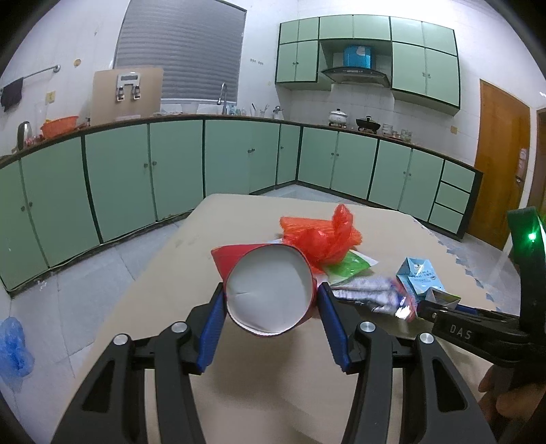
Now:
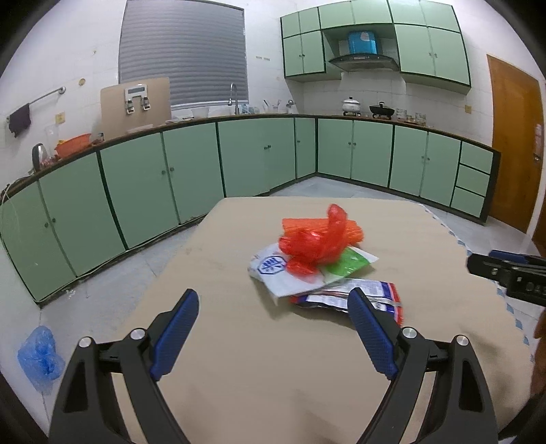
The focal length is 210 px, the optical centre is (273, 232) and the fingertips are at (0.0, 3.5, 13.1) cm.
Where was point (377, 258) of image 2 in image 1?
[377, 261]
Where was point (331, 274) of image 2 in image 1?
[335, 274]
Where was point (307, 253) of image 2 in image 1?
[314, 252]
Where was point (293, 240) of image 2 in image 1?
[299, 239]
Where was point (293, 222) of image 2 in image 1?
[293, 221]
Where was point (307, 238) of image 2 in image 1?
[315, 238]
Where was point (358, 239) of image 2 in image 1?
[357, 243]
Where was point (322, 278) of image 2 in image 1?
[327, 278]
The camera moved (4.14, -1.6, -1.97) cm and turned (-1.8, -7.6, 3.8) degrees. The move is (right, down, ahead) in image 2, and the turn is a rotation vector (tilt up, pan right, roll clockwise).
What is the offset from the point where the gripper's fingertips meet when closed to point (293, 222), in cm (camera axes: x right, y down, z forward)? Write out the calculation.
Match in image 1: (293, 221)
Lens distortion: small
With the camera's turn undone = (293, 221) rotated by (1.8, 7.6, -3.8) degrees = (321, 212)
Disparity in x = 321 - 293 = 28 px
Pixels from centre = 321 - 273 = 48 px
Depth = (focal length × move right - pixels from centre × move ahead) / disparity = (210 × 4.14 - 48 × (-1.97)) / 28 = (869.4 - (-94.56)) / 28 = 963.96 / 28 = 34.4 cm
Right of the camera = (x - centre x) × depth / focal length = (293 - 273) × 34.4 / 210 = 3.3 cm
Down from the camera = (y - centre y) × depth / focal length = (222 - 232) × 34.4 / 210 = -1.6 cm
From the fingertips = (right, down, depth) - fingertips = (3.3, -1.6, 34.4) - (0.0, 3.5, 13.1) = (3.3, -5.1, 21.3) cm
Between the fingers? no
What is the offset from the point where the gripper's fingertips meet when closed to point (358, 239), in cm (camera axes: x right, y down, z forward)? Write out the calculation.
Match in image 1: (357, 243)
Lens distortion: small
With the camera's turn undone = (357, 243) rotated by (1.8, 7.6, -3.8) degrees = (392, 230)
Disparity in x = 392 - 358 = 34 px
Pixels from centre = 392 - 273 = 119 px
Depth = (focal length × move right - pixels from centre × move ahead) / disparity = (210 × 4.14 - 119 × (-1.97)) / 34 = (869.4 - (-234.43)) / 34 = 1103.83 / 34 = 32.5 cm
Right of the camera ≈ 14.1 cm
Down from the camera ≈ 1.2 cm
From the fingertips = (right, down, depth) - fingertips = (14.1, 1.2, 32.5) - (0.0, 3.5, 13.1) = (14.1, -2.3, 19.4) cm
Between the fingers? no
